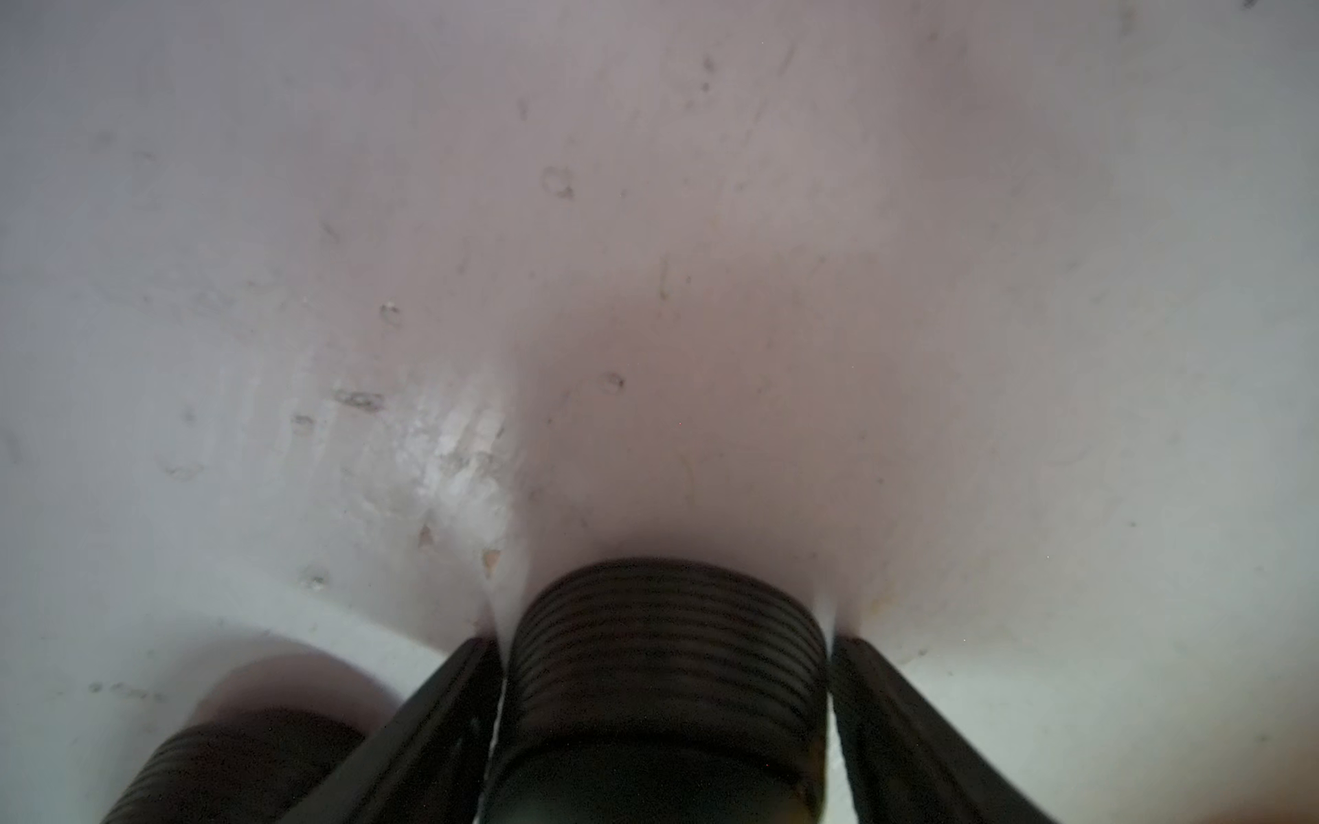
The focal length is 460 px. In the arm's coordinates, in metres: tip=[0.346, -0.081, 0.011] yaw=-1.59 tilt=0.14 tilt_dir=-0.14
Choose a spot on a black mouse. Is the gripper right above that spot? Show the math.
Black mouse: pixel (663, 643)
Spot straight below the gripper: (660, 660)
Error right in the image ≈ 0.001 m
Error up in the image ≈ 0.018 m
Image right, in the arm's axes = (cos(yaw), sin(yaw)) = (cos(-1.59), sin(-1.59)) = (-0.019, -1.000)
Image up, in the arm's axes = (-sin(yaw), cos(yaw)) = (1.000, -0.019)
Move = error right × image right + error up × image up = 0.001 × (-0.019, -1.000) + 0.018 × (1.000, -0.019) = (0.018, -0.001) m
Target = tip + move = (0.346, -0.081) + (0.018, -0.001) = (0.364, -0.082) m
Length of the move = √(0.018² + (-0.001)²) = 0.018 m
Lined up (within 0.02 m)? 0.018 < 0.02, so yes
